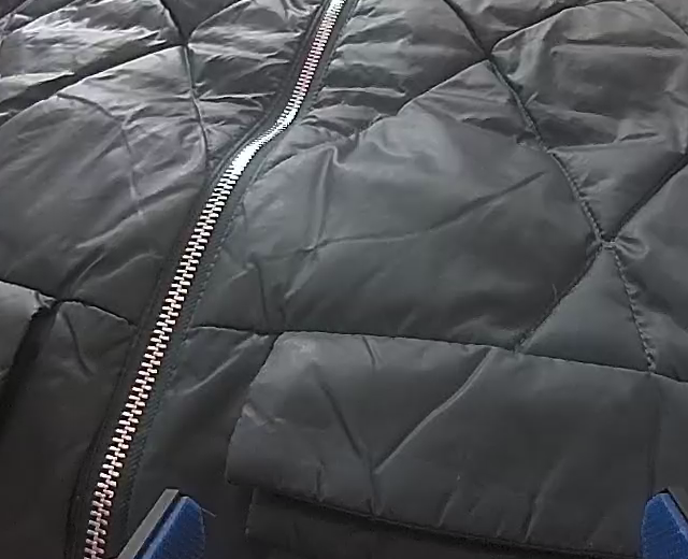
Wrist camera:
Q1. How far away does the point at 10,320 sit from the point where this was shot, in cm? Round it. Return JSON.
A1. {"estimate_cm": 17}

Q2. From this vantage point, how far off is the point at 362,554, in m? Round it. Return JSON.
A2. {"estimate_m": 0.13}

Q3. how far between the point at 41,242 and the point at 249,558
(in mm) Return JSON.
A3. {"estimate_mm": 115}

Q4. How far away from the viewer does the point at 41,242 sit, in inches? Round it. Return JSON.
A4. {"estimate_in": 8}

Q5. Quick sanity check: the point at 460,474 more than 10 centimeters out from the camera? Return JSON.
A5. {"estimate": true}

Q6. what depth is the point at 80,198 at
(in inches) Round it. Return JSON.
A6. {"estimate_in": 8}

